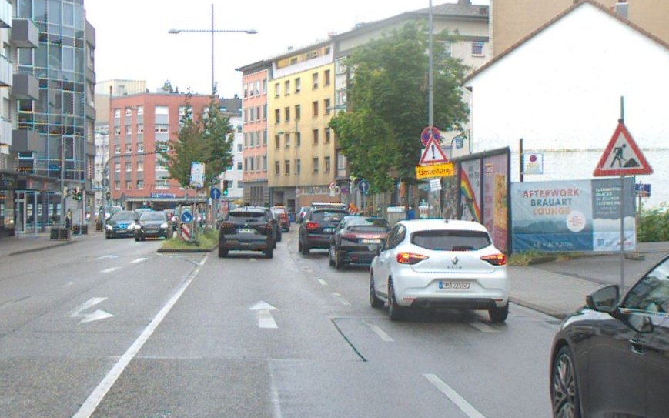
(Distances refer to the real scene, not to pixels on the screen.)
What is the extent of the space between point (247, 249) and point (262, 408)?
101 feet

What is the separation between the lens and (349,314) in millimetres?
19156

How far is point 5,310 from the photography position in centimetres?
1886

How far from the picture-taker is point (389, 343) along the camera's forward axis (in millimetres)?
14963

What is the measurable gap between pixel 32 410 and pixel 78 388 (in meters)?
1.17

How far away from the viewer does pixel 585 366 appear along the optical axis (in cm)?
813

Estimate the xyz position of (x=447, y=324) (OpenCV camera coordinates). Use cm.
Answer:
(160, 156, 1777)

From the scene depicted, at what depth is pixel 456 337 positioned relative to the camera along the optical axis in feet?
57.7

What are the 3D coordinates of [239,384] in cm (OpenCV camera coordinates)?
(-86, 151, 1118)

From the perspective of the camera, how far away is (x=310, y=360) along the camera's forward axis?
12927 millimetres

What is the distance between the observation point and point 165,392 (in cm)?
1051

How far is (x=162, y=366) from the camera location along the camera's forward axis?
1213 cm

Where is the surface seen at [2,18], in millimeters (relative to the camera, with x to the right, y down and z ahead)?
(-15717, -8594, 58140)

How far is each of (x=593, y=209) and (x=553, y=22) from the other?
83.6 feet

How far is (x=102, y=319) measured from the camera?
685 inches

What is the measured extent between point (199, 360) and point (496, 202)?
23953 millimetres

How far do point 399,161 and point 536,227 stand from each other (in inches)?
296
